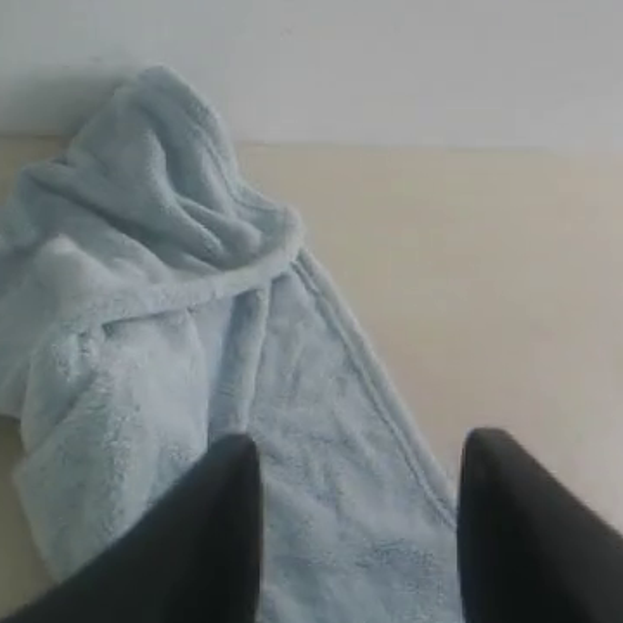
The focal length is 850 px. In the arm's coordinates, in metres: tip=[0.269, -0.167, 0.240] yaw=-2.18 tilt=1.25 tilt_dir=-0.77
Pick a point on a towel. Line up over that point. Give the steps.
Towel: pixel (158, 362)
Spot straight below the gripper: below the picture
Offset right in the picture ≈ -0.007 m
Offset up in the picture ≈ 0.255 m
Picture right, in the arm's axes = (cos(yaw), sin(yaw)) = (cos(-2.18), sin(-2.18)) = (-0.572, -0.820)
Picture up, in the arm's axes = (-sin(yaw), cos(yaw)) = (0.820, -0.572)
Move = offset right × picture right + offset up × picture up = -0.007 × (-0.572, -0.820) + 0.255 × (0.820, -0.572) = (0.213, -0.140) m
Target = tip + move = (0.269, -0.167) + (0.213, -0.140) = (0.482, -0.307) m
Distance to move = √(0.213² + (-0.140)²) = 0.255 m
Lined up already (within 0.02 m)? 0.255 ≥ 0.02, so no
